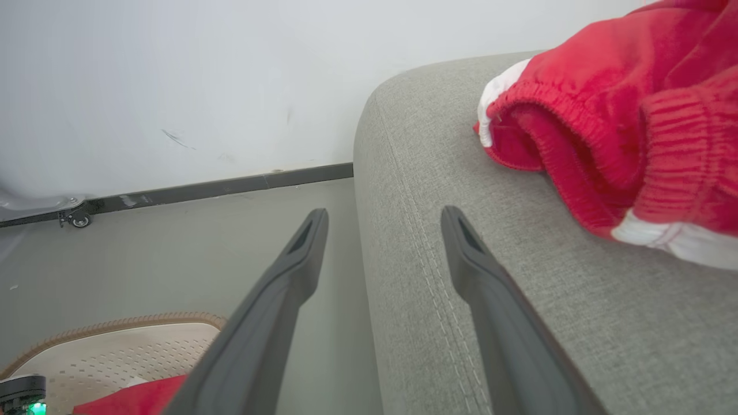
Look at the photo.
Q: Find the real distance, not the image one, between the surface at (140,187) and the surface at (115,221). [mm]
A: roughly 112 millimetres
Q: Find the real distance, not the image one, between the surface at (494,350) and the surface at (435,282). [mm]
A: roughly 98 millimetres
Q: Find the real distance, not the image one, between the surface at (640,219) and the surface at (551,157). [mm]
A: roughly 60 millimetres
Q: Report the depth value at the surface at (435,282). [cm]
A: roughly 16.1 centimetres
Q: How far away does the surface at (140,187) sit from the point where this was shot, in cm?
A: roughly 73.0 centimetres
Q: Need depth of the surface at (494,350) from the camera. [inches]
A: roughly 2.5 inches
